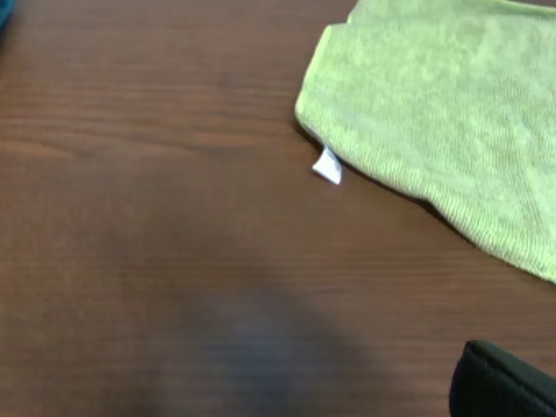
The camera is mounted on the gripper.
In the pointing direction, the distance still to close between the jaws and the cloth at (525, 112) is 28 cm.
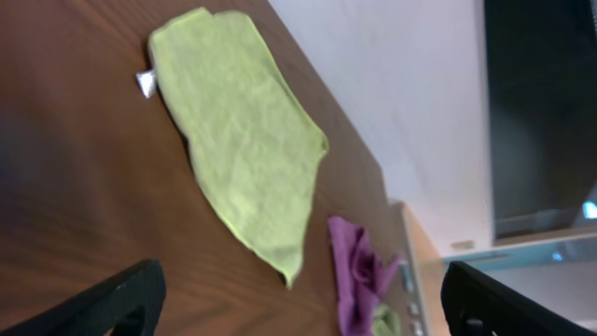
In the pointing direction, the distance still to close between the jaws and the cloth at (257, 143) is 30 cm.
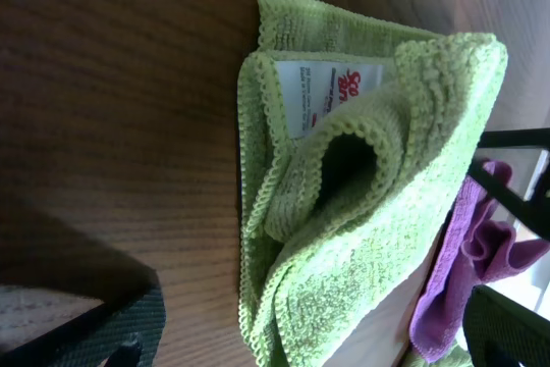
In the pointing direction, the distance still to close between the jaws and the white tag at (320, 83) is 3 cm.
